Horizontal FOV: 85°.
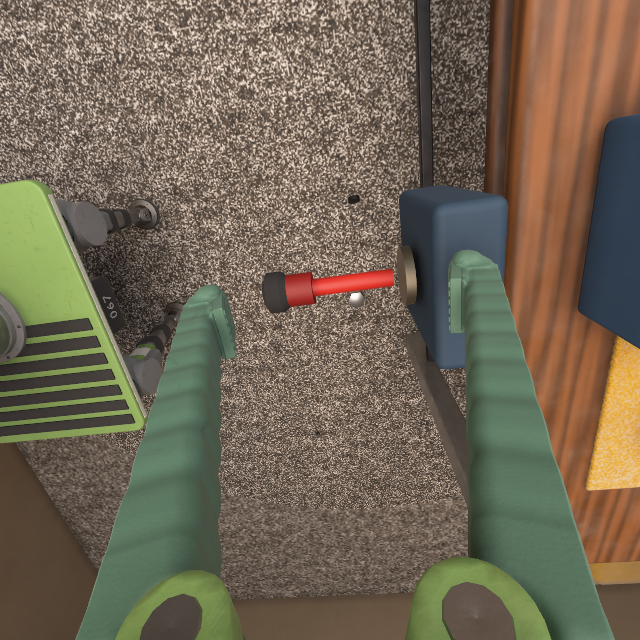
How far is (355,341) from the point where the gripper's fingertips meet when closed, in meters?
1.09

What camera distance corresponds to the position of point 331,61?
0.97m

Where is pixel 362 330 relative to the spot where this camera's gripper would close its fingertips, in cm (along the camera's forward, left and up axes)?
(105.8, -14.6, -5.4)

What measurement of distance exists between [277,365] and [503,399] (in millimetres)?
1300

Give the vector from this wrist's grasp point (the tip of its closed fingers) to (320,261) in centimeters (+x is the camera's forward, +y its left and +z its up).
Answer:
(96.1, 0.9, 18.4)

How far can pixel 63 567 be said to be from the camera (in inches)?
69.13

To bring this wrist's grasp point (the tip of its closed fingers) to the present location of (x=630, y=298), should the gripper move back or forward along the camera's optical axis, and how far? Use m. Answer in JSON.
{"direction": "forward", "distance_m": 0.091}

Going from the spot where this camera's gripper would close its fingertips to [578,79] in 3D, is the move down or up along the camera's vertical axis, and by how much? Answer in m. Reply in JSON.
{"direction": "up", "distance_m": 0.205}

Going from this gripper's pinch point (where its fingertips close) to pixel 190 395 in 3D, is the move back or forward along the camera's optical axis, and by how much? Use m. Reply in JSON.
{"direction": "back", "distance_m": 0.112}

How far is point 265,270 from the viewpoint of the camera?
3.986ft

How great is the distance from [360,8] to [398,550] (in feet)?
7.18

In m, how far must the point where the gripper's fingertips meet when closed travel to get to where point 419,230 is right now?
0.10

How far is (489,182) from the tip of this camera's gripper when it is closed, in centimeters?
28.5

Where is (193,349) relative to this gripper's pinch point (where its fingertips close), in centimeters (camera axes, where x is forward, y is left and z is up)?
(-7.8, 6.7, -2.9)

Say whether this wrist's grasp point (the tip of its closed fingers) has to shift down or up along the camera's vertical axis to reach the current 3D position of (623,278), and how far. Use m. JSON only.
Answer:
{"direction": "up", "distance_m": 0.024}

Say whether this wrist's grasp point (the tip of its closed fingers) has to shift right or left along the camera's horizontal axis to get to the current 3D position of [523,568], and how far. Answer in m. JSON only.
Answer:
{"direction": "right", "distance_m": 0.022}

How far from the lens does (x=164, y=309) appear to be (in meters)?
1.27

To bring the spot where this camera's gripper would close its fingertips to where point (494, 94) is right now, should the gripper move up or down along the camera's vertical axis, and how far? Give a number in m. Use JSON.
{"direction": "up", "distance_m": 0.219}

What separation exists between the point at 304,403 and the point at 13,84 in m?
1.39

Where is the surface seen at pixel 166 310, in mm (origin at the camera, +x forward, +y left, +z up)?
(1269, 557, 34)
